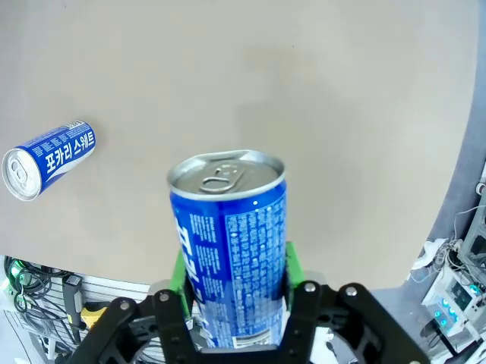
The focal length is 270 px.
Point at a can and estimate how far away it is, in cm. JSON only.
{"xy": [228, 195], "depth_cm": 10.7}
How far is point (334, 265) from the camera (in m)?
0.433
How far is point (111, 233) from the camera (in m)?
0.375
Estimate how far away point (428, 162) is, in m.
0.370
